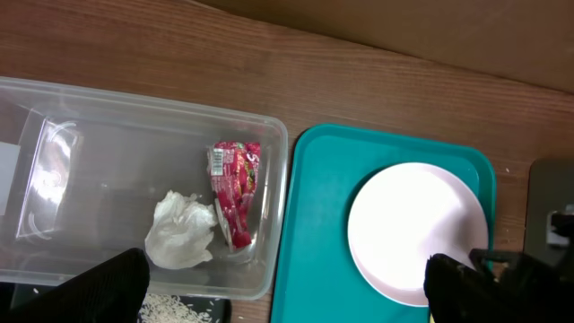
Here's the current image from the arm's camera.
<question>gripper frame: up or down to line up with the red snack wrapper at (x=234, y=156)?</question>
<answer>down</answer>
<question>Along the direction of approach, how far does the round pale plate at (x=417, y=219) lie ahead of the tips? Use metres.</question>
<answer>approx. 0.271 metres</answer>
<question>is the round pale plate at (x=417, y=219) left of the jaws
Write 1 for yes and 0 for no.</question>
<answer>0</answer>
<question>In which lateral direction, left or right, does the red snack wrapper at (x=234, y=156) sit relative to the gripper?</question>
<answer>left</answer>
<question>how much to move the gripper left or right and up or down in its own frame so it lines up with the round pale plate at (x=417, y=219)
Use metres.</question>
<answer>0.188 metres to the right and 0.188 metres down</answer>
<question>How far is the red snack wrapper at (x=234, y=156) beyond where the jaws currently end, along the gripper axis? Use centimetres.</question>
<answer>approx. 26.6 centimetres</answer>
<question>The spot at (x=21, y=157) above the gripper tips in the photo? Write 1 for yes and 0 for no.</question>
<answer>1</answer>
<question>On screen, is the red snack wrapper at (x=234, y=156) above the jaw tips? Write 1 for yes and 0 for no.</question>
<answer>1</answer>
